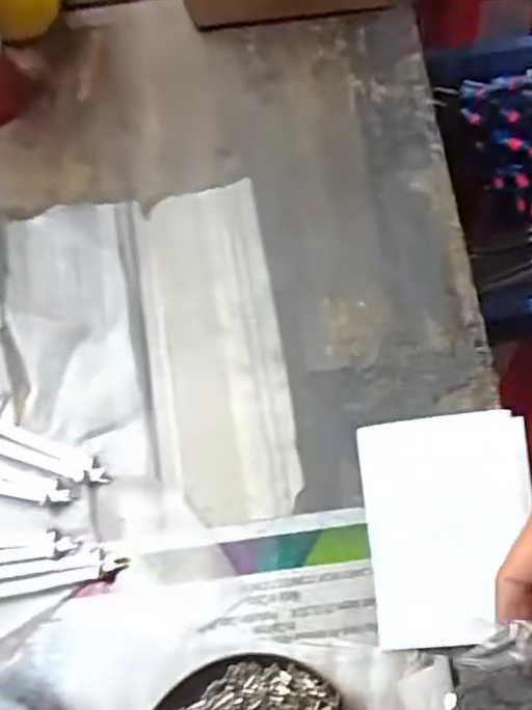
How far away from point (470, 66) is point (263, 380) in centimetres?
39.9

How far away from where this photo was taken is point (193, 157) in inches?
20.02

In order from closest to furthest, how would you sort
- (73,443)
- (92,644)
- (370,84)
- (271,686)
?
(271,686) < (92,644) < (73,443) < (370,84)

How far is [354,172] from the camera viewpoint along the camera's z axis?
48.4 centimetres

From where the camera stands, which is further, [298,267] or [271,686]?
[298,267]

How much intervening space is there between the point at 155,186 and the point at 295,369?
18.1 cm

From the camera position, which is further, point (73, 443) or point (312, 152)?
point (312, 152)

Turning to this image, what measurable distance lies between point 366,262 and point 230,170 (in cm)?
12.0

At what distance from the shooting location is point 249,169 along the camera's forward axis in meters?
0.489

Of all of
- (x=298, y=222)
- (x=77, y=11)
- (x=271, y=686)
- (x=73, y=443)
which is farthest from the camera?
(x=77, y=11)

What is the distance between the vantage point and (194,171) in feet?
1.651

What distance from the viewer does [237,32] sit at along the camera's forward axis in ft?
1.798

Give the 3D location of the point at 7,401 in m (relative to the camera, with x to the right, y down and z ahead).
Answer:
(-0.157, 0.035, 0.438)

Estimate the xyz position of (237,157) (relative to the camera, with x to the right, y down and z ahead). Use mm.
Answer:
(-15, -130, 496)

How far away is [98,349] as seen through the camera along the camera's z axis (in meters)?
0.438

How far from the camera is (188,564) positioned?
0.366 metres

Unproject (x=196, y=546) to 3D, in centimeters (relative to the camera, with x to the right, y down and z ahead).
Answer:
(-3.9, 11.2, 36.8)

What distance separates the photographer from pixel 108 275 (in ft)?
1.530

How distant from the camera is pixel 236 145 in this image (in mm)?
500

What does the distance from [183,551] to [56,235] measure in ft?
0.794

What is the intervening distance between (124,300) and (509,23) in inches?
40.78

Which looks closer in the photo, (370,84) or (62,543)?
(62,543)

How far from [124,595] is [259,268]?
0.223 metres
